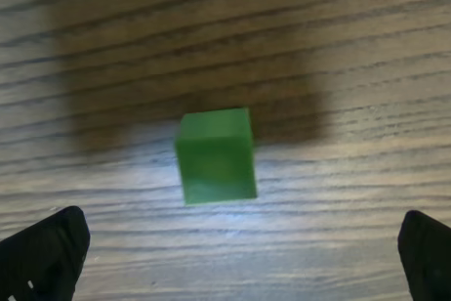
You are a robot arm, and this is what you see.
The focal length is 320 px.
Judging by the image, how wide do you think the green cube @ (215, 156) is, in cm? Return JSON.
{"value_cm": 2.6}
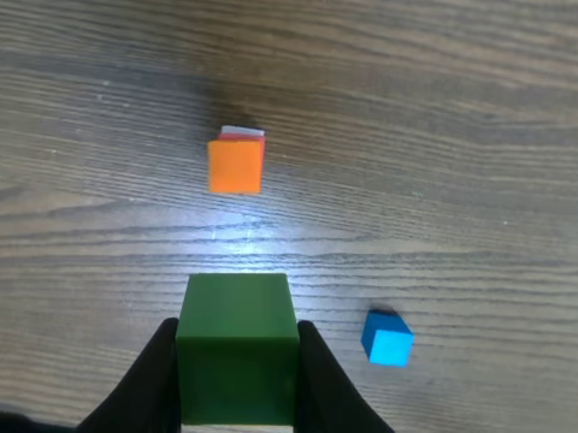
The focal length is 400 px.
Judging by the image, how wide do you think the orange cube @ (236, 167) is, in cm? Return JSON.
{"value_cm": 3.0}
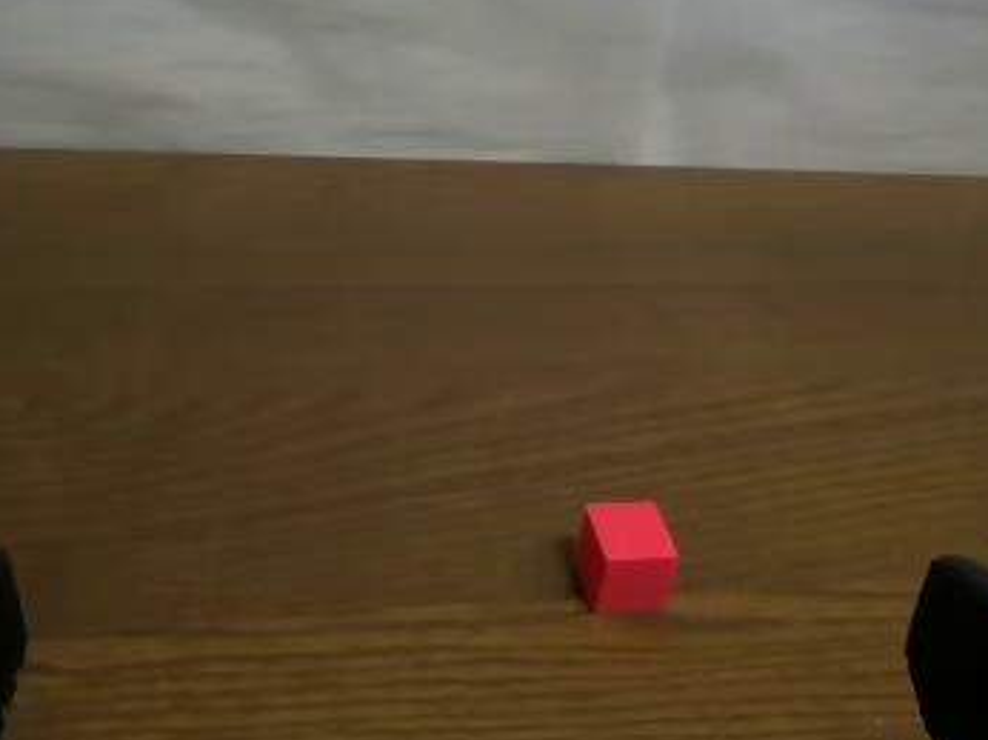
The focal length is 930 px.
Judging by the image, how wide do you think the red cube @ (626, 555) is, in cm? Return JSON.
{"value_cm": 3.6}
